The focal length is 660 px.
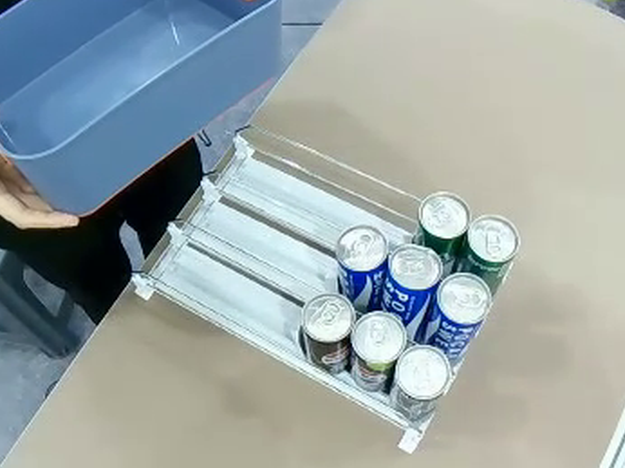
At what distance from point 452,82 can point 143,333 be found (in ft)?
1.778

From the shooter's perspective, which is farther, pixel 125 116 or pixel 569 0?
pixel 569 0

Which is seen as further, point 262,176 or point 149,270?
point 262,176

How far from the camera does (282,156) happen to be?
33.50 inches

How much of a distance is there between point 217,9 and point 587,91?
1.829ft

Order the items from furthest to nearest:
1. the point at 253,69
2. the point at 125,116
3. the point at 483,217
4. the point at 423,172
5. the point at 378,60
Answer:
the point at 378,60 → the point at 423,172 → the point at 483,217 → the point at 253,69 → the point at 125,116

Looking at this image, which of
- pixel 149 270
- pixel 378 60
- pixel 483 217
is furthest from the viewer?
pixel 378 60

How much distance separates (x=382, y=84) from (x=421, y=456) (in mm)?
503

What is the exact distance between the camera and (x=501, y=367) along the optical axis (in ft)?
2.325

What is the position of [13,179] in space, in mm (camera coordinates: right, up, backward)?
(-255, 52, -519)

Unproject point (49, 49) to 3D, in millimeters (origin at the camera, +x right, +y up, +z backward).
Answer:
(-252, 188, -590)

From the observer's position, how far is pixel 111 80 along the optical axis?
60.4 centimetres

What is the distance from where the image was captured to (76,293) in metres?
1.058

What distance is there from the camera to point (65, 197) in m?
0.502

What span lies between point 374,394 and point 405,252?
0.556 ft

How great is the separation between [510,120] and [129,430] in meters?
0.636

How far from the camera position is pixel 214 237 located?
2.606 feet

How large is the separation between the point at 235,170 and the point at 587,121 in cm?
49.6

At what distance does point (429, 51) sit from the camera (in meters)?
0.925

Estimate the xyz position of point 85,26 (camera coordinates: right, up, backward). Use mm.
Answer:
(-220, 215, -606)

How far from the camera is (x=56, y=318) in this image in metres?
1.609

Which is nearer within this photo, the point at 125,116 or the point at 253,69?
the point at 125,116

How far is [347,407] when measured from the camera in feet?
2.281
